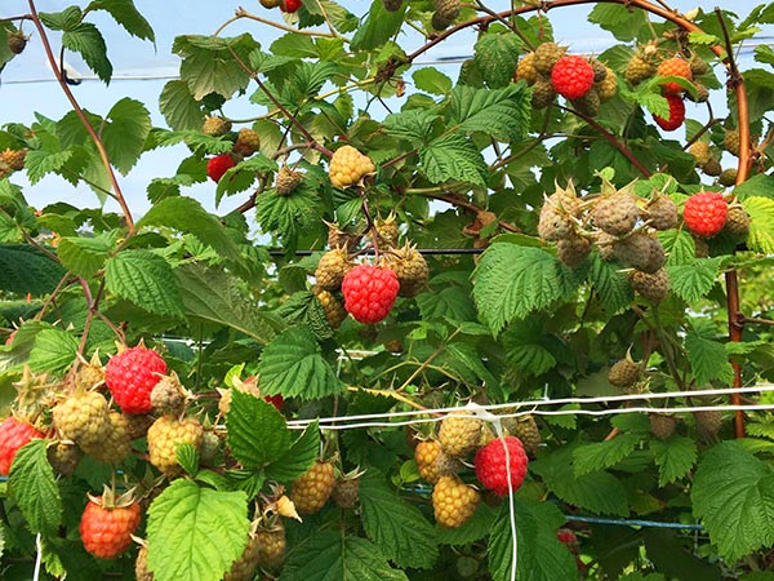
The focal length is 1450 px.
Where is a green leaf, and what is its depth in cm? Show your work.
Location: (194, 225)
Edge pixels: (154, 205), (245, 266)
Size in pixels = √((245 - 154)² + (266 - 205)²) = 110 px
Physical size ≈ 4.6 cm
Distance from the camera = focal length · physical size / size in pixels = 1450 · 4.6 / 110 = 60.6 cm
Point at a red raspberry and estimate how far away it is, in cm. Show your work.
Location: (134, 378)
Edge pixels: (124, 412), (143, 347)
Size in pixels = √((143 - 124)² + (412 - 347)²) = 68 px
Physical size ≈ 2.5 cm
Distance from the camera = focal length · physical size / size in pixels = 1450 · 2.5 / 68 = 53.3 cm
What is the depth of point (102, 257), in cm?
60.1
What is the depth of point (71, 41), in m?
0.776
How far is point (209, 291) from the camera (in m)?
0.668
